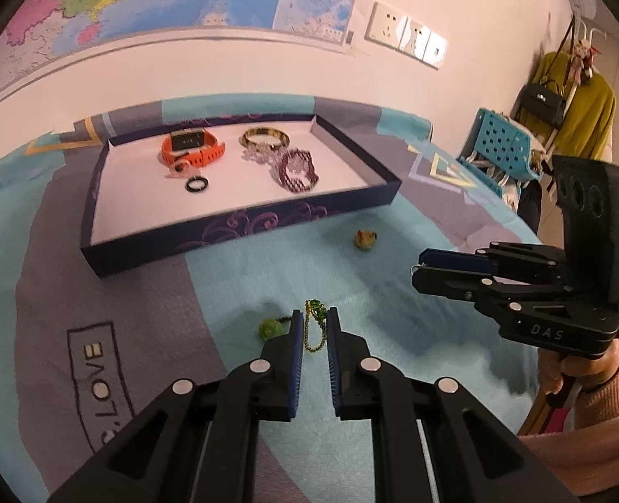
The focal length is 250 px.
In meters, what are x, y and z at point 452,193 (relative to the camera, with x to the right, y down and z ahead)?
(0.224, -0.092, 0.344)

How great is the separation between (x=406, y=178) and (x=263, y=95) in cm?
25.9

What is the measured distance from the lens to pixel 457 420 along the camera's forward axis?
4.9 cm

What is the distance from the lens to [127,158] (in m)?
0.229

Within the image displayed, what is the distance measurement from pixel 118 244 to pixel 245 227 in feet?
0.312

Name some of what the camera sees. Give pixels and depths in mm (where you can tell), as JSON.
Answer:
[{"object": "blue chair", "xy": [500, 150], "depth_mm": 631}, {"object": "green flower ring", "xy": [270, 329]}, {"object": "black ring", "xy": [197, 184]}, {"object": "gold bangle", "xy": [266, 137]}, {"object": "orange watch", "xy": [192, 150]}, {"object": "green bead", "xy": [315, 309], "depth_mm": 130}]

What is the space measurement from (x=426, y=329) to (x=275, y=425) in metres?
0.127

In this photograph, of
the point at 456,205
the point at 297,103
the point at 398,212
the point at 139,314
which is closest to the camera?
the point at 139,314

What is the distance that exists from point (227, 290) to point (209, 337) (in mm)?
36

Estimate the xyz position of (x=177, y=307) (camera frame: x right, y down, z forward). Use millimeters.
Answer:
(-84, 35, 143)

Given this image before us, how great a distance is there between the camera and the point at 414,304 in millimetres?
185

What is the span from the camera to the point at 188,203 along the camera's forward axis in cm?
20.3

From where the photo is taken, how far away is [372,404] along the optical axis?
6.5cm

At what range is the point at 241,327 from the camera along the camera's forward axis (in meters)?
0.146

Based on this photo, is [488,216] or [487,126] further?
[487,126]

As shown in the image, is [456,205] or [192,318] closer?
[192,318]

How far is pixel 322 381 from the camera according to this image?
0.133 m

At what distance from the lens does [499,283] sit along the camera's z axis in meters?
0.116
